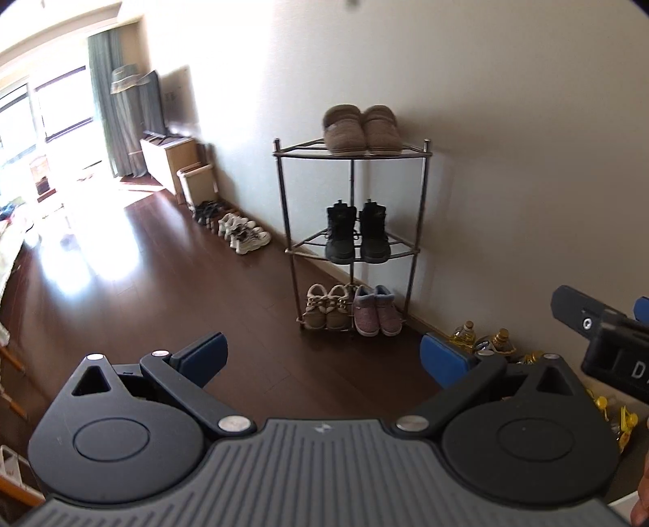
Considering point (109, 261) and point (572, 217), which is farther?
point (109, 261)

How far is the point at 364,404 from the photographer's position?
1.117 metres

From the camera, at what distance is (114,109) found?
290.2 cm

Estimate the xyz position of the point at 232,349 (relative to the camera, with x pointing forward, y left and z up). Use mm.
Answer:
(1327, 438, -371)

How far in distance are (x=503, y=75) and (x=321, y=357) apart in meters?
1.267

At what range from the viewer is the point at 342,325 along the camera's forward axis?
1.375 meters

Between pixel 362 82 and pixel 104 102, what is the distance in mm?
3934

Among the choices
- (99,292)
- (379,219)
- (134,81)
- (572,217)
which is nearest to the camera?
(572,217)

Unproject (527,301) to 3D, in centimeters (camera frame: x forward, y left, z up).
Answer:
(87.7, -69.2, -11.1)

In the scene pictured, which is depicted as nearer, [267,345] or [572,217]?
[572,217]

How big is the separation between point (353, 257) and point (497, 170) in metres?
0.585

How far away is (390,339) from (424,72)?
1.115 m

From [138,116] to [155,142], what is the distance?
1.115 metres

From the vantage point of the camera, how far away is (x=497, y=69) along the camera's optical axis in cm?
60.6

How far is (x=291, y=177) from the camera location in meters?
1.587

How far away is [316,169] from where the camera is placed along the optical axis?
1.404m

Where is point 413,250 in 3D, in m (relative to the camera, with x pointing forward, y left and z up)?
(1.131, -0.332, 0.073)

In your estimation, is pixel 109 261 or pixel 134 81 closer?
pixel 109 261

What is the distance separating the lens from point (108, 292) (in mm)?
1605

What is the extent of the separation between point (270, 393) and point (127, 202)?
2733mm

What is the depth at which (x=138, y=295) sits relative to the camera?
1.595 m

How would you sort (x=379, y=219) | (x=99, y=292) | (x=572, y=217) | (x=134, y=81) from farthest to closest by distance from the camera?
(x=134, y=81)
(x=99, y=292)
(x=379, y=219)
(x=572, y=217)

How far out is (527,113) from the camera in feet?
2.004
